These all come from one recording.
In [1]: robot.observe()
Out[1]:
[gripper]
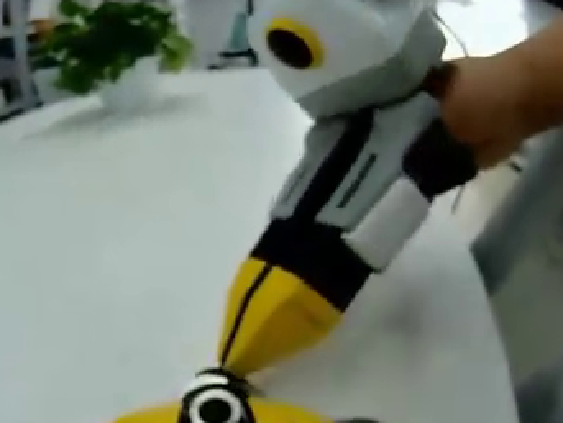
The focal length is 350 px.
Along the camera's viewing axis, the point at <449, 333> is 18 cm out.
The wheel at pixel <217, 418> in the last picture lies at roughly 11 cm from the camera.
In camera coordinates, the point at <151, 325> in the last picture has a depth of 17 cm.
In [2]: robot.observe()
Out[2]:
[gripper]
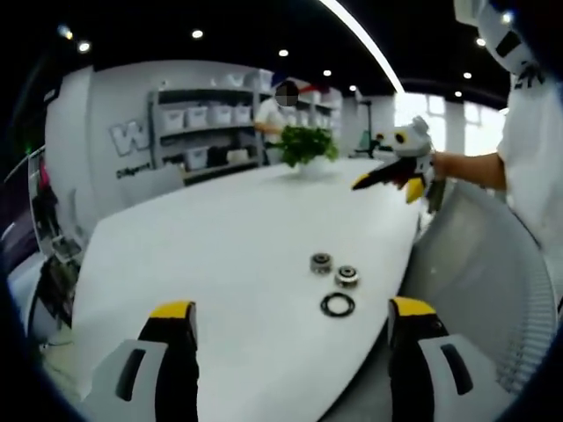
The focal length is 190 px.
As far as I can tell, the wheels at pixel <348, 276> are 28 cm from the camera.
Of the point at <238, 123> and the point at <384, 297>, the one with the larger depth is the point at <238, 123>.
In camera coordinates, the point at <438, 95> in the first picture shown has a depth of 14 cm.
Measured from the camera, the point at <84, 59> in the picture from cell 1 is 61 cm away.
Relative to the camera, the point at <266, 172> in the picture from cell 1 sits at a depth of 38 cm.
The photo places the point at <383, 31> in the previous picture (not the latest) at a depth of 11 cm.
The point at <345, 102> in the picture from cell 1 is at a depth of 16 cm.
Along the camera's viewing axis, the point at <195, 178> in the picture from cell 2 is 249 cm out.
